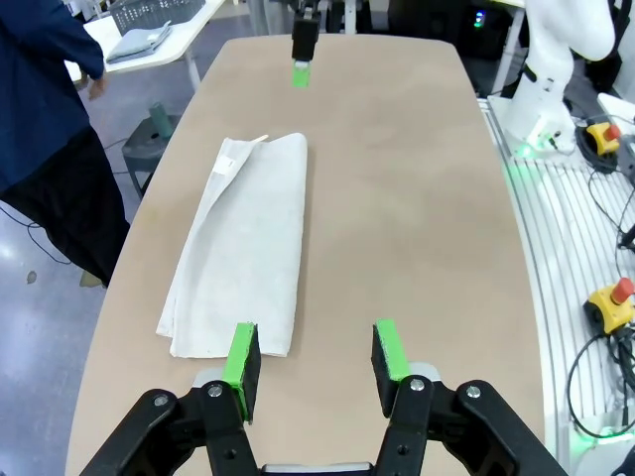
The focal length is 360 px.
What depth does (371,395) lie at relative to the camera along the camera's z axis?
0.38 m

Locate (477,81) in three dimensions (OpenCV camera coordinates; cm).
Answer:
(109.9, -110.9, 211.0)

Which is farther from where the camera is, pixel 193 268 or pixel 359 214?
pixel 359 214

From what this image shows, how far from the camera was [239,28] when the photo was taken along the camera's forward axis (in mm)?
2801

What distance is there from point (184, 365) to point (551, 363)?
576mm

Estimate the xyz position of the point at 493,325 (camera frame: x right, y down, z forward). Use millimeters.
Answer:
(224, 103, 410)

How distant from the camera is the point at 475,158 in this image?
564 mm

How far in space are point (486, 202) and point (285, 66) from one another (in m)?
0.52

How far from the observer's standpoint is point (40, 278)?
152.0cm

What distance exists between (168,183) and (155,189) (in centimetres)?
2.5

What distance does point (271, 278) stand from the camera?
0.46 metres

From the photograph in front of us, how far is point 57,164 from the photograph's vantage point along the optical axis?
2.199 feet

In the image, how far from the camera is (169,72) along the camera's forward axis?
2437 millimetres

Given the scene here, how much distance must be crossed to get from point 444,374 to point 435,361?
0.78 inches

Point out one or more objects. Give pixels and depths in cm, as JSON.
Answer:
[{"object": "towel", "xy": [243, 257], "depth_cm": 47.9}]

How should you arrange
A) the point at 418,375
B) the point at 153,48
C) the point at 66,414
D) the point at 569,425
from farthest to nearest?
1. the point at 66,414
2. the point at 153,48
3. the point at 569,425
4. the point at 418,375

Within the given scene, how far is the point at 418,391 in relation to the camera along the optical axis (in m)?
0.10

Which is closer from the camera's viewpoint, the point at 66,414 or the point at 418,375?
the point at 418,375
